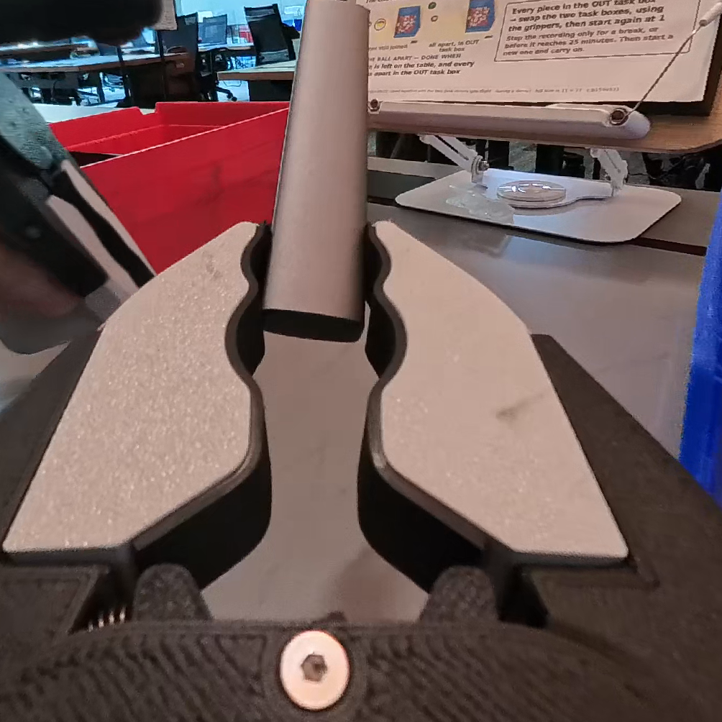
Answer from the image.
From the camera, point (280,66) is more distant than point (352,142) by 206.0 cm.
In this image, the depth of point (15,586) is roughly 6.2 cm.
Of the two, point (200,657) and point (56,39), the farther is point (56,39).
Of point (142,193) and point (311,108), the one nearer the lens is point (311,108).
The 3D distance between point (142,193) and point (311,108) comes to 27.4 cm.
